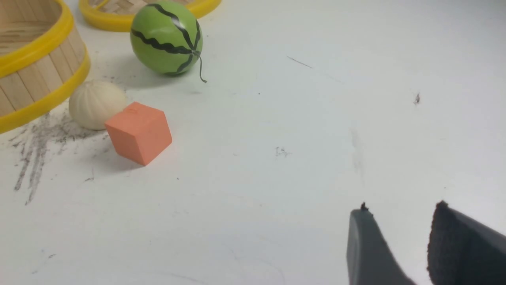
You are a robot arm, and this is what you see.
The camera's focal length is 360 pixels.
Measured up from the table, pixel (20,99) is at 1.0 inches.
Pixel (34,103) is 0.6 inches above the table.
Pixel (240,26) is 0.0 inches above the table.
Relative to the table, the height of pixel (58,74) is 1.2 inches.
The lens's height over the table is 8.7 inches.
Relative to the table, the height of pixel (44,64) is 1.9 inches.
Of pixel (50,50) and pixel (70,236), pixel (50,50) is higher.
